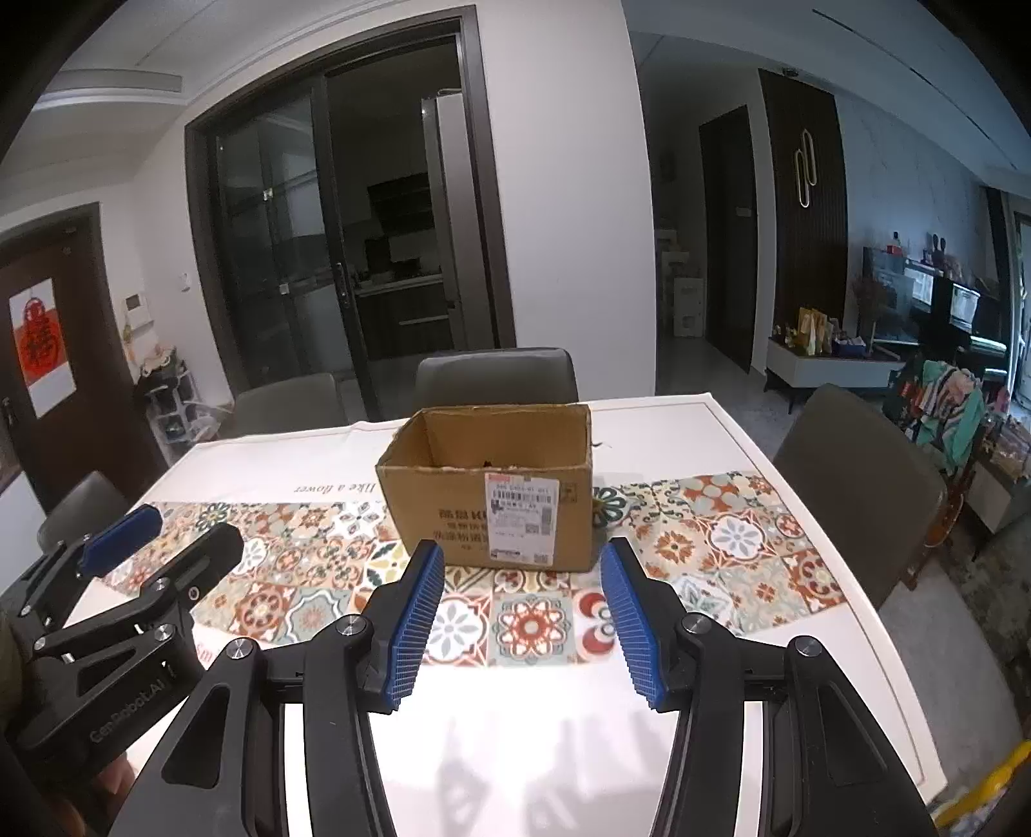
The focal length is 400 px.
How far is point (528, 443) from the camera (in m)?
0.529
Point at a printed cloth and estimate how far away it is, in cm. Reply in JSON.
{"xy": [721, 539], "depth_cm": 45.8}
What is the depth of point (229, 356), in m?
1.659
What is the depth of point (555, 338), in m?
1.586
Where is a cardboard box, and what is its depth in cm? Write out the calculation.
Position in the image: (449, 457)
Opposite edges: (484, 406), (487, 566)
Span in pixels = sqrt((487 - 484)^2 + (566 - 406)^2) = 160 px
Real span: about 20.3 cm
Distance from the camera = focal length * real span / span in pixels = 400 * 20.3 / 160 = 50.8 cm
